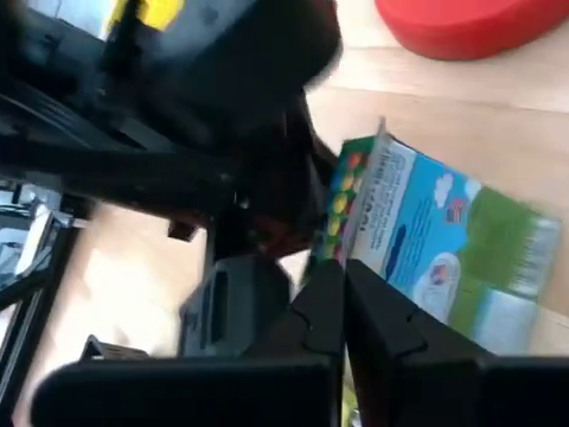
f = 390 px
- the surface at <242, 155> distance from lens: 0.139m
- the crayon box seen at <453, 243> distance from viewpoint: 0.152m
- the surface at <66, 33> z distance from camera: 0.123m
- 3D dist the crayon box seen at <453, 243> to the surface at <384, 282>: 0.080m
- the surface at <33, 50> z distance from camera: 0.116m
